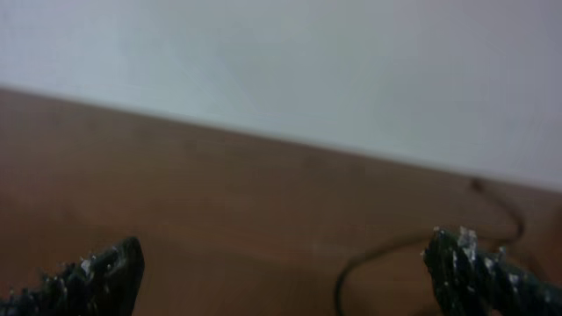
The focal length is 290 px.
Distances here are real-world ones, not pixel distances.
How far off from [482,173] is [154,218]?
0.644 metres

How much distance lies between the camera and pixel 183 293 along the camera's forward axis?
10.76 inches

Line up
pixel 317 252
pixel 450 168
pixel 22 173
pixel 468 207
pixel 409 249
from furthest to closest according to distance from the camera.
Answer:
pixel 450 168, pixel 468 207, pixel 22 173, pixel 409 249, pixel 317 252

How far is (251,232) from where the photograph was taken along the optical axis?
359 mm

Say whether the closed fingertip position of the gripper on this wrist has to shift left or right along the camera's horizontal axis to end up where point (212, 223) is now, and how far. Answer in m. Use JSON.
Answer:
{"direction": "left", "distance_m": 0.084}

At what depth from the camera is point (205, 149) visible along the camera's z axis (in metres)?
0.529

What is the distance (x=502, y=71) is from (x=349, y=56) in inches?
11.07

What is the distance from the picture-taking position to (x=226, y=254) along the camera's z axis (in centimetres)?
32.3

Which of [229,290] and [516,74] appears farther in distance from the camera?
[516,74]

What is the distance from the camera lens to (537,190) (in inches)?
22.41

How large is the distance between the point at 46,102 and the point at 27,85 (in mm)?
120

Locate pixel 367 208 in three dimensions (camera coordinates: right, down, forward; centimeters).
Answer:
(13.7, 8.0, 43.9)

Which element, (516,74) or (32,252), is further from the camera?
(516,74)

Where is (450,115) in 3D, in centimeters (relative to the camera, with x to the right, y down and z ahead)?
(34.7, -8.3, 56.9)

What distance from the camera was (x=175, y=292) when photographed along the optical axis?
0.897 feet

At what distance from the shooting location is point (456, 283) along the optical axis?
81 mm

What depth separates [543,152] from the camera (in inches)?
22.63

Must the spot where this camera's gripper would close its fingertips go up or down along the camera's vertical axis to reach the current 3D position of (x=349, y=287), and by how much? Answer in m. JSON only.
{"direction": "down", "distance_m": 0.106}

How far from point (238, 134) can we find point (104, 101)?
338 millimetres

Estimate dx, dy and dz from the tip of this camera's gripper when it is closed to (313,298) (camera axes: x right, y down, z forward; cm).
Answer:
(3.6, 11.0, 19.3)

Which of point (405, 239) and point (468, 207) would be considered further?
point (468, 207)

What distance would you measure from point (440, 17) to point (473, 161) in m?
0.307

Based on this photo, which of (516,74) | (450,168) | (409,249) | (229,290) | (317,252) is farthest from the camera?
(450,168)

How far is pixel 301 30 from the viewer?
21.13 inches

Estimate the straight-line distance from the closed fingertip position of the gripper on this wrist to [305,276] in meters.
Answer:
0.239

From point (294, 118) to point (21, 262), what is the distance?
481 millimetres

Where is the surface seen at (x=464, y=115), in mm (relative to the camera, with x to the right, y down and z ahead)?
(373, -83, 565)
